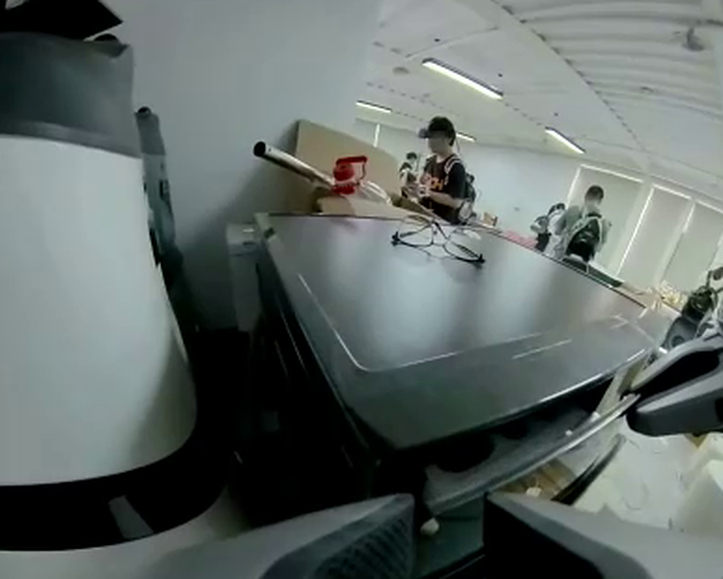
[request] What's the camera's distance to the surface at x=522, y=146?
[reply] 5.441 meters
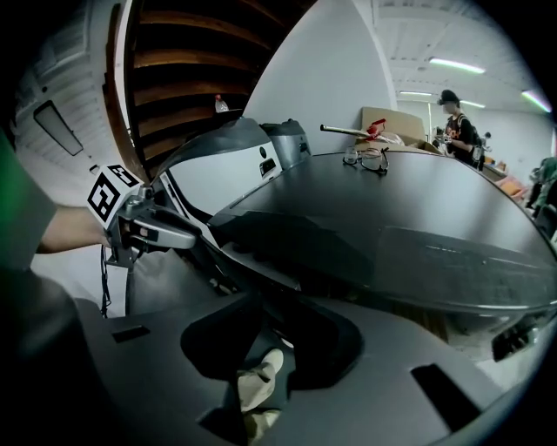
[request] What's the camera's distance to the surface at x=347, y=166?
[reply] 0.258 meters
